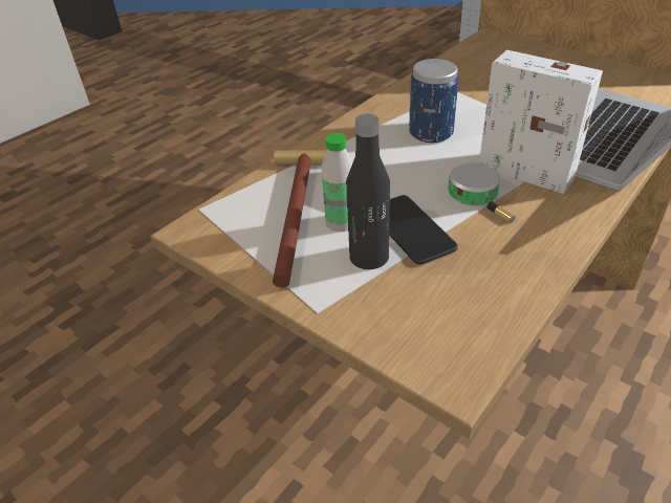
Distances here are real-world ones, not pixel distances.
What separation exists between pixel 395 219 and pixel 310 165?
23.3 cm

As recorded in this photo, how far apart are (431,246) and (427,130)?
317 mm

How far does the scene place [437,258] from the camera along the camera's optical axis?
0.875 metres

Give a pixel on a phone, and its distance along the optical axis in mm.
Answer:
[417, 232], 914 mm

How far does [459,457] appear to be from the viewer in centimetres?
133.3

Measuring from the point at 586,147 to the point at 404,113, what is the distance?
37.3 cm

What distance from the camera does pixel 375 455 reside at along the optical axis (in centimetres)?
135.0

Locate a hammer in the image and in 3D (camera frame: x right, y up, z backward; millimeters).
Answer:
(294, 209), at (-66, 68, -946)

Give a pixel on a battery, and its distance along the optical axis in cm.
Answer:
(500,212), 93.9 cm

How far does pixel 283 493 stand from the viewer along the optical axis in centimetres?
129.7

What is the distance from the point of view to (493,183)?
956 mm

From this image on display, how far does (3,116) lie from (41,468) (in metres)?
1.675

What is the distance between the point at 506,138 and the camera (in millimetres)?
989

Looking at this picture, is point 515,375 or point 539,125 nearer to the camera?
point 539,125

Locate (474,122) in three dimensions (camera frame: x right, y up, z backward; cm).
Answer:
(28.5, 26.5, -118.4)

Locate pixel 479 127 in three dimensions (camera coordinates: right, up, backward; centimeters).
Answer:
(29.1, 25.1, -116.7)

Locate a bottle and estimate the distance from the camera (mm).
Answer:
(368, 198), 781 mm

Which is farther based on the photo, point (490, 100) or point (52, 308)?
point (52, 308)

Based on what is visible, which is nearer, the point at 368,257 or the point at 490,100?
the point at 368,257

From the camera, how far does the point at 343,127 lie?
119.3cm

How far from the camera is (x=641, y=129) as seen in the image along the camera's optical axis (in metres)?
1.109
